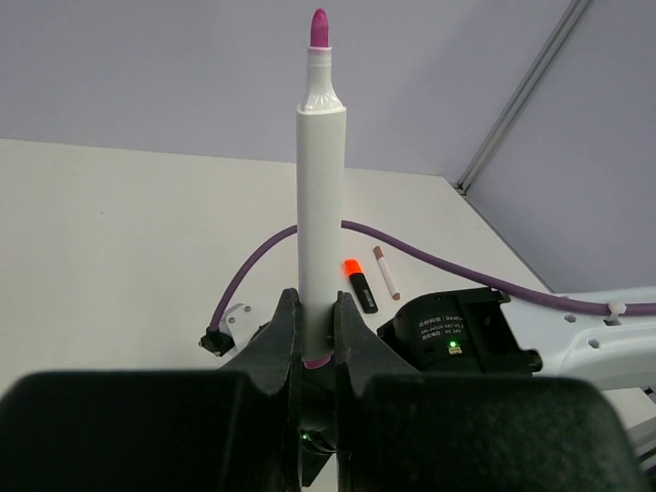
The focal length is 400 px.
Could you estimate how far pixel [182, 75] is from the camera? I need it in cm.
Around 67.3 cm
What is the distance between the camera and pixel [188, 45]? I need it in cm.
Around 64.3 cm
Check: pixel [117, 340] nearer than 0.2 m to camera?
No
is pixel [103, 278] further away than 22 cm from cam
Yes
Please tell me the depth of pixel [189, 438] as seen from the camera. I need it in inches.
Around 1.4 in
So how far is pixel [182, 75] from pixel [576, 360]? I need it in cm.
Around 69.5 cm
